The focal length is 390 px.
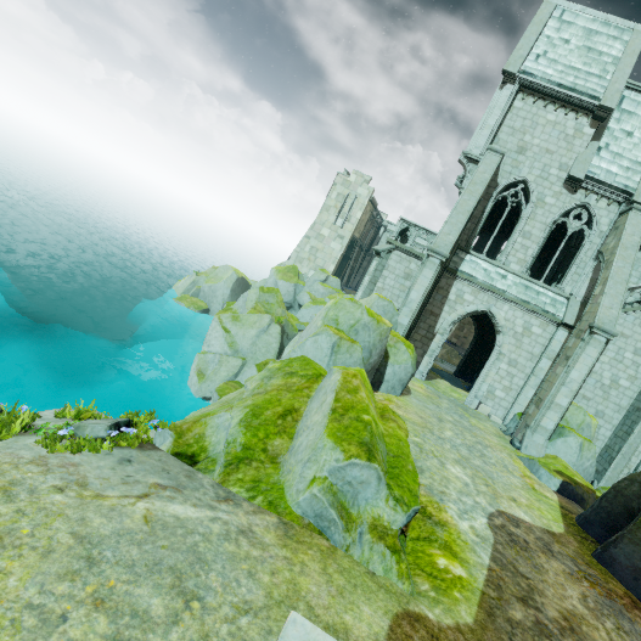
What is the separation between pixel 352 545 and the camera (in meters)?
5.23

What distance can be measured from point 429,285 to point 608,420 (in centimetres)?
1248

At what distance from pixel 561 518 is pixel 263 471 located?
28.6 ft

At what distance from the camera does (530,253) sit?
19364 mm

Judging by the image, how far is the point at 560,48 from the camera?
19543mm

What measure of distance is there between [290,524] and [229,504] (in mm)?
824

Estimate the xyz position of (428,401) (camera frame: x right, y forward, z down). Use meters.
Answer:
(4.59, 16.05, 3.46)

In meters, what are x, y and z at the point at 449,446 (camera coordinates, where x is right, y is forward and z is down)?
(3.93, 11.46, 3.86)

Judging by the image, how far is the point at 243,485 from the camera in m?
5.97

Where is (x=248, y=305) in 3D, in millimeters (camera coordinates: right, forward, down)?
(-4918, 27450, -954)

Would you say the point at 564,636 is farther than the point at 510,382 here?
No

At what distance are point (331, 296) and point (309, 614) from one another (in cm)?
3974

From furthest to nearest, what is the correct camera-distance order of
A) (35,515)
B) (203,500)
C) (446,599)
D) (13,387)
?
(13,387) → (446,599) → (203,500) → (35,515)

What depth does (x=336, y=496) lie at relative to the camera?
5.50 metres

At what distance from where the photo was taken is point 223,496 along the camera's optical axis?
16.5ft

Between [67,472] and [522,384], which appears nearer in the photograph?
[67,472]

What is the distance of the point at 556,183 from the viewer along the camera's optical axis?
19021mm

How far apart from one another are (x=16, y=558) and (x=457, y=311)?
62.9 ft

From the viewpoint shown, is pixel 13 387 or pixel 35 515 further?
pixel 13 387

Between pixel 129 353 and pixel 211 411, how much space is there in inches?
951

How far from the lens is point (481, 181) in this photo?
17713 millimetres

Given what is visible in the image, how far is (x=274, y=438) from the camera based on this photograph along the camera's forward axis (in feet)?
23.4

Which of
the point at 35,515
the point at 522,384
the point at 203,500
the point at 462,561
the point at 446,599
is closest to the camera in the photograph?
the point at 35,515
